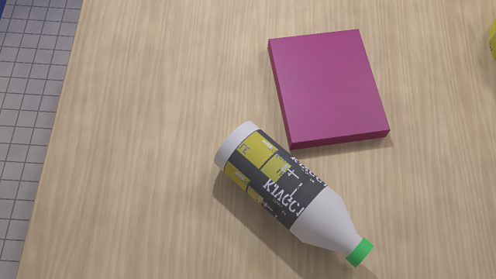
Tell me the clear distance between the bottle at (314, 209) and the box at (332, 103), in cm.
1.9

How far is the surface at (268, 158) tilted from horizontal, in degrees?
4

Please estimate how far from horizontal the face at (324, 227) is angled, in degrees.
38

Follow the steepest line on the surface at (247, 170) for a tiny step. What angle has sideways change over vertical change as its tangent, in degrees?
48

